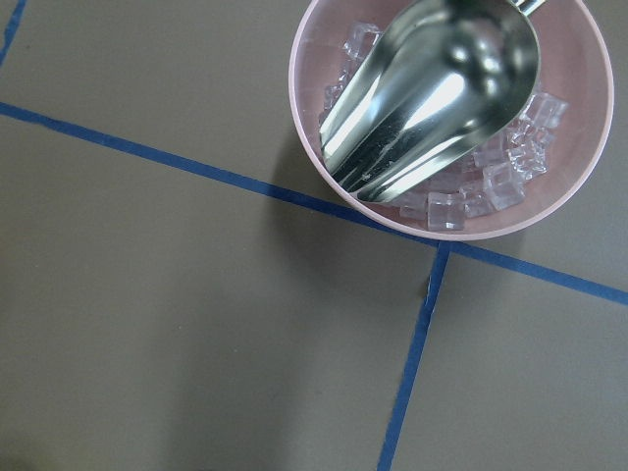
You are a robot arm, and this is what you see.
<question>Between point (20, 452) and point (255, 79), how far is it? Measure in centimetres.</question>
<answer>34.3 cm</answer>
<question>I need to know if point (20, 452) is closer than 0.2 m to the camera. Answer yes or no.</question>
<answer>No</answer>
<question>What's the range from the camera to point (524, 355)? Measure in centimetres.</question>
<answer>Depth: 35.0 cm.</answer>
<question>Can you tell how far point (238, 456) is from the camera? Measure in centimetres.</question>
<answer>I'd estimate 34.0 cm.</answer>
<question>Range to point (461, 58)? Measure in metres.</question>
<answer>0.294 m, roughly.</answer>
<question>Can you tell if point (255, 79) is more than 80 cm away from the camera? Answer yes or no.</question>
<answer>No</answer>
